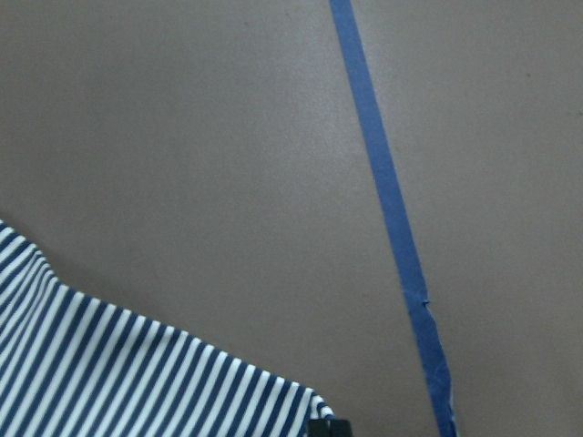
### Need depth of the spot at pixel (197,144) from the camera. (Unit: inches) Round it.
It's about 8 inches away.

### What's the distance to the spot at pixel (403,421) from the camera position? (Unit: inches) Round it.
Approximately 6 inches.

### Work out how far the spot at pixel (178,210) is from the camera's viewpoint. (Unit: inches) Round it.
Somewhere near 7 inches.

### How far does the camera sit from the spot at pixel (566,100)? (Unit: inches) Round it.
About 8 inches from the camera.

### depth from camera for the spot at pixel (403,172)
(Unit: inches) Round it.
Around 7 inches.

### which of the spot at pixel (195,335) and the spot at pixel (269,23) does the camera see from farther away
The spot at pixel (269,23) is further away.

